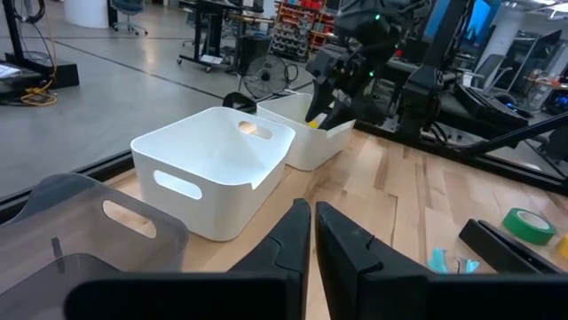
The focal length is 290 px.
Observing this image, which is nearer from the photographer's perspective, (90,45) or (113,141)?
(113,141)

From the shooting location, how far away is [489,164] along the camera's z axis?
0.671 m

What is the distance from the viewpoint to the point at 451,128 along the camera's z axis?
2.924 ft

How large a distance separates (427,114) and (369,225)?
1.336ft

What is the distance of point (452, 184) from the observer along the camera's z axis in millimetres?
575

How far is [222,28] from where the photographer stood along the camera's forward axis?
3473mm

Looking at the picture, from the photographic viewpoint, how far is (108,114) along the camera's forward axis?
208.6cm

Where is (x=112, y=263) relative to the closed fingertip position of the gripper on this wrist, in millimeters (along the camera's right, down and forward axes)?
(-175, 76, 160)

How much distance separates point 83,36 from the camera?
11.792ft

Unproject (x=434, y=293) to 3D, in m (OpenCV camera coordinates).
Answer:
(0.019, 0.016, 0.036)

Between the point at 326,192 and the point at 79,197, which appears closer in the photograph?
the point at 79,197

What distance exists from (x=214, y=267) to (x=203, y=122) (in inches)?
8.79

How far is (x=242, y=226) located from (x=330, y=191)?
17.6 cm

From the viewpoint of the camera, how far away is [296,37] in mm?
3692

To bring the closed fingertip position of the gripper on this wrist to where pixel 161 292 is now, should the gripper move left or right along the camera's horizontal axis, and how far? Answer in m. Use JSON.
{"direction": "left", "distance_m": 0.025}

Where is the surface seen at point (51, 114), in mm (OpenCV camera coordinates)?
(-1598, -330, 1926)

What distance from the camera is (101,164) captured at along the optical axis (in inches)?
15.77

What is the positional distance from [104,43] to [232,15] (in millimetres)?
1682

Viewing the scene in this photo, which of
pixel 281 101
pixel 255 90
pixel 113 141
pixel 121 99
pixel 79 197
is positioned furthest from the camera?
pixel 255 90

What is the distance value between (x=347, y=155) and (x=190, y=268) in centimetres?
39.5

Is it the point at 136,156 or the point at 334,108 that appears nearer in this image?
the point at 136,156

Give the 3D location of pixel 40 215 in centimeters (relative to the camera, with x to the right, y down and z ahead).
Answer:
(-21.3, 4.5, 24.5)

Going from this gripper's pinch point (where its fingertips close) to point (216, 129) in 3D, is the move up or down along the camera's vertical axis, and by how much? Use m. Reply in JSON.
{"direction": "up", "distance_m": 0.072}

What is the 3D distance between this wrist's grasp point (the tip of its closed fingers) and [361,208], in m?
0.345

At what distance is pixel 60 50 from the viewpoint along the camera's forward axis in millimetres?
3027

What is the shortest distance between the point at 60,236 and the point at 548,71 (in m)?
4.474

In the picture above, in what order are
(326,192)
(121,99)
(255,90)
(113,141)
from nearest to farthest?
(326,192), (113,141), (121,99), (255,90)
